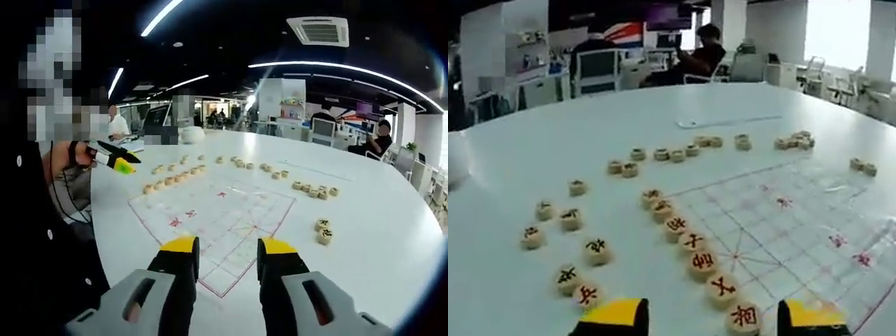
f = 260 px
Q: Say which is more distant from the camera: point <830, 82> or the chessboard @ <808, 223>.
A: Point <830, 82>
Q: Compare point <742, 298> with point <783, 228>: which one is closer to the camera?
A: Point <742, 298>
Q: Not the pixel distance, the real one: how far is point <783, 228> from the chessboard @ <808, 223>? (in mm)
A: ~34mm
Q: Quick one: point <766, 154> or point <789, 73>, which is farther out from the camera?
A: Point <789, 73>
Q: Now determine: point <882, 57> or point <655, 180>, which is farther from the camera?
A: Point <882, 57>
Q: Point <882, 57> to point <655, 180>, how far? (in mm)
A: ~5031mm
